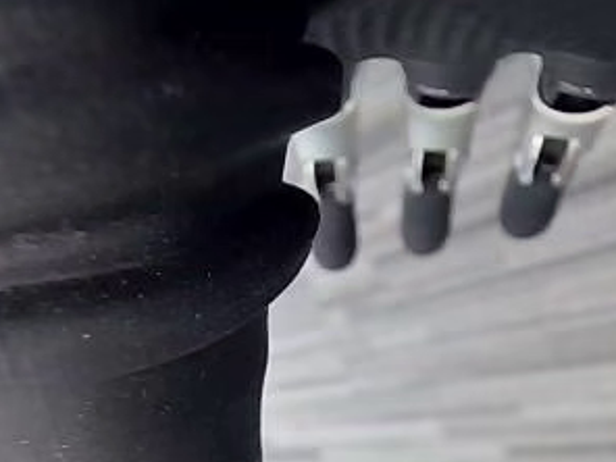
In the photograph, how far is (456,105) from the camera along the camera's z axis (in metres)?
0.157

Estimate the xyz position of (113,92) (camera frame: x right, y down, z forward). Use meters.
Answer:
(-0.014, -0.010, 0.051)

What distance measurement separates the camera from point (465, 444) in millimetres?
924

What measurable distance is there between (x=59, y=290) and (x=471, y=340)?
2.788 ft

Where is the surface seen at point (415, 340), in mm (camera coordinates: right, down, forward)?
(162, 165, 932)

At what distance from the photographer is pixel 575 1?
96mm

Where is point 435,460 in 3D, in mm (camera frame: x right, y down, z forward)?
(210, 378, 986)

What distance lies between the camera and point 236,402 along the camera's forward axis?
7.0cm

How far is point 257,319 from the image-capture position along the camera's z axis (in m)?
0.073

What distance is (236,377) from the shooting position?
0.225 ft

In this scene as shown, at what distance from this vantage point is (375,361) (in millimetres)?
1013

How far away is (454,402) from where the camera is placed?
0.912 metres

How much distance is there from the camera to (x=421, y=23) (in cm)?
10.1

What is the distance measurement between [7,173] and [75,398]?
0.81 inches

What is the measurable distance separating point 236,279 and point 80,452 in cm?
2.2

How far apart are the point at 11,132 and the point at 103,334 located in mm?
17
